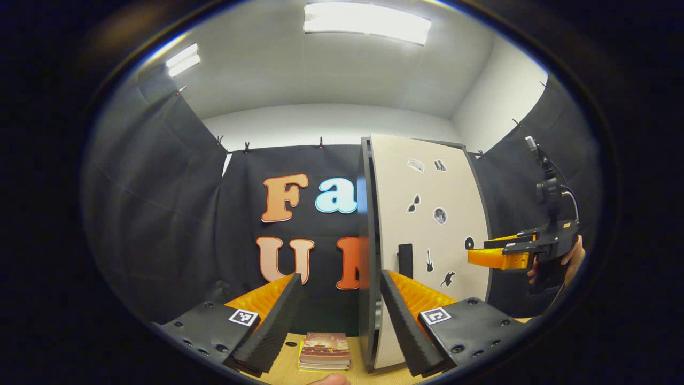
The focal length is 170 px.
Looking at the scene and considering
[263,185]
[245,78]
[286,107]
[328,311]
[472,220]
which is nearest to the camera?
[472,220]

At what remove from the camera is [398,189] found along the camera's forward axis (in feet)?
1.429

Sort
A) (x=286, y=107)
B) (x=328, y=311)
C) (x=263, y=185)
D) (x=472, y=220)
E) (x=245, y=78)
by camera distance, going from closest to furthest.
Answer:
(x=472, y=220), (x=328, y=311), (x=263, y=185), (x=245, y=78), (x=286, y=107)

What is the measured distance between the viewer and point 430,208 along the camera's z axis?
41.2 cm

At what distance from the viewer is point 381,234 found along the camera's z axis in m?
0.380

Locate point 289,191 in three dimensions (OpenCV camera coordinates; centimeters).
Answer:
(-27.0, -1.1, 86.0)

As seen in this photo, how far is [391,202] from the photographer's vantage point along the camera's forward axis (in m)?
0.419

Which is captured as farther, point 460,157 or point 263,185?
point 263,185

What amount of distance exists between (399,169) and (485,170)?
117.7 cm

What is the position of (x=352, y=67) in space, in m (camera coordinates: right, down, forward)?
(0.121, -1.484, 1.316)

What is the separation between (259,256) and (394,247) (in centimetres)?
65.7

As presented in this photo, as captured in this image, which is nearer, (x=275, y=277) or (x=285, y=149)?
(x=275, y=277)

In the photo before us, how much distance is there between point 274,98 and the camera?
64.88 inches

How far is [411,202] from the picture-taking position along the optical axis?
16.48 inches

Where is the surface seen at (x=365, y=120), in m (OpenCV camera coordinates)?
(0.278, -0.962, 1.813)

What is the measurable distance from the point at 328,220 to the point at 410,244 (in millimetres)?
496

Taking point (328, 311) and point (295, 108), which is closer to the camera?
point (328, 311)

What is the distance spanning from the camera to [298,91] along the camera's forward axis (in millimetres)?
1600

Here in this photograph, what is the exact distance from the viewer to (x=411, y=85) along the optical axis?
1.514 meters

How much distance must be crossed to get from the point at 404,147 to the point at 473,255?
421 mm

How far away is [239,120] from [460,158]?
215.2 centimetres

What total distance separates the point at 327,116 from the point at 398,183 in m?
1.668

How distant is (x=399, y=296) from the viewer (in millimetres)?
91
